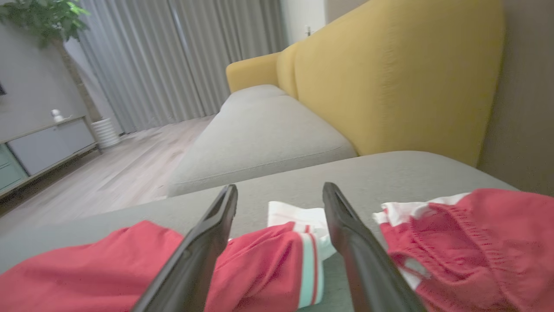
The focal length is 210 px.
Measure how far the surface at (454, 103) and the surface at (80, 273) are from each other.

~70.6cm

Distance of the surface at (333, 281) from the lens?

~19.4cm

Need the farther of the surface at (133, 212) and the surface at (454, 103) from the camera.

the surface at (454, 103)

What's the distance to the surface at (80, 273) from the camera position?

~19.0cm

